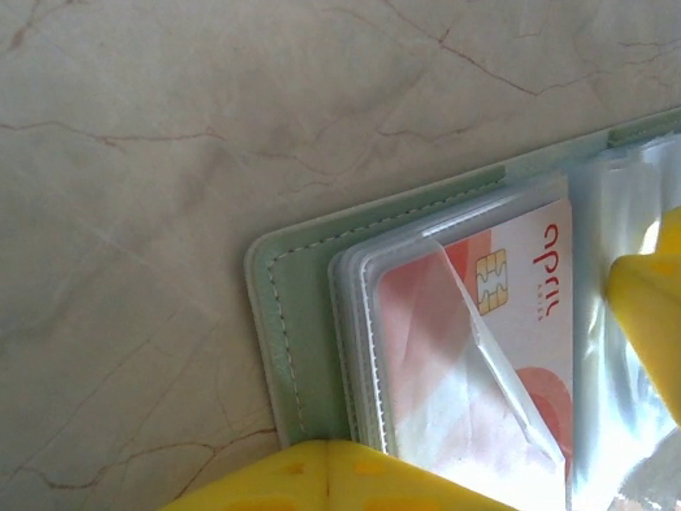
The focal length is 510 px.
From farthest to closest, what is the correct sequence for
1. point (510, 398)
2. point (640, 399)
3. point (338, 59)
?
point (640, 399) > point (510, 398) > point (338, 59)

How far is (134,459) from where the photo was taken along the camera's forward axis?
0.074 meters

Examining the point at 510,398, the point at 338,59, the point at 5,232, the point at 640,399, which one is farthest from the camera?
the point at 640,399

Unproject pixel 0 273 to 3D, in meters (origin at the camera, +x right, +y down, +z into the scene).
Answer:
(-0.042, 0.002, 0.061)

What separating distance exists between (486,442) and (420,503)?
0.040 meters

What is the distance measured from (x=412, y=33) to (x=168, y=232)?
0.055 meters

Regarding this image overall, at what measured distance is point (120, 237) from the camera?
0.068m

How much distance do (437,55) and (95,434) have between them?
0.281ft

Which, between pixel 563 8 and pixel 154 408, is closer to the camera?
pixel 154 408

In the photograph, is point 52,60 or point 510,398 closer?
point 52,60

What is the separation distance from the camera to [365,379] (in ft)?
0.281

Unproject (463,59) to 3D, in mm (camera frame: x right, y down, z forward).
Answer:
(23, -38, 100)

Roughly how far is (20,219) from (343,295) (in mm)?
47

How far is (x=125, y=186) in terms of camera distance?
6.8 cm

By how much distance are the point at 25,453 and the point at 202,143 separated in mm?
49

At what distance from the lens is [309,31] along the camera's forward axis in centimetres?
8.0

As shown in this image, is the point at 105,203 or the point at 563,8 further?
the point at 563,8

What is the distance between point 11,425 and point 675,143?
0.539 feet

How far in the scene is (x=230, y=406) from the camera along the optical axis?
8.2 centimetres

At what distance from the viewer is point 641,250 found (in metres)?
0.137

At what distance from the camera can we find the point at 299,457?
8.1 centimetres

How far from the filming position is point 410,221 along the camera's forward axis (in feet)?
0.315

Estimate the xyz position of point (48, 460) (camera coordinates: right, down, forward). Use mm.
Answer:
(-40, 28, 67)
